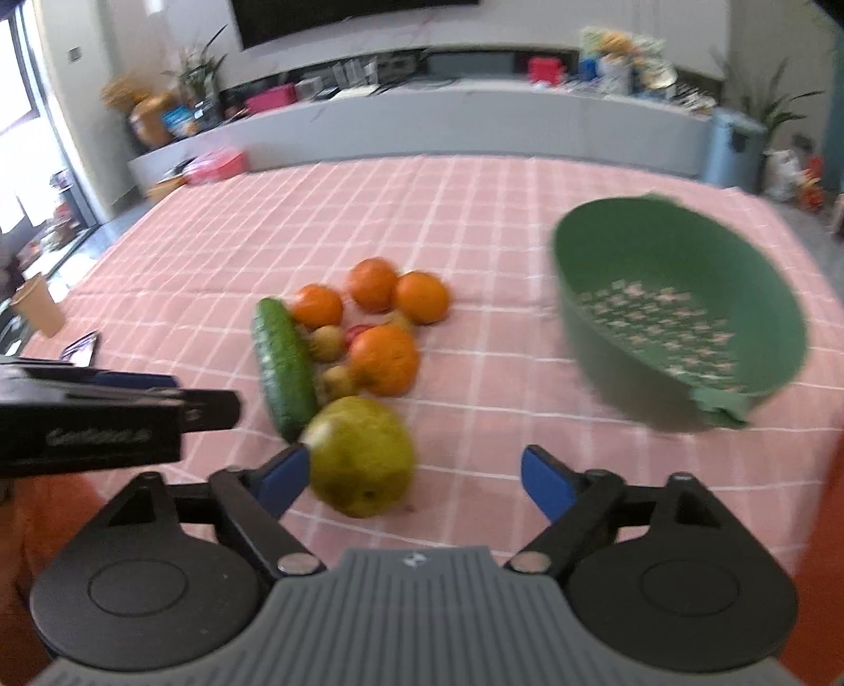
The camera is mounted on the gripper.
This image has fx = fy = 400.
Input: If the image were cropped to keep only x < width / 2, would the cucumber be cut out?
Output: no
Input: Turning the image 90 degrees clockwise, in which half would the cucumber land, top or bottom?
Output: top
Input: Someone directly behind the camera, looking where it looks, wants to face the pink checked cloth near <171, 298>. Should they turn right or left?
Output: left
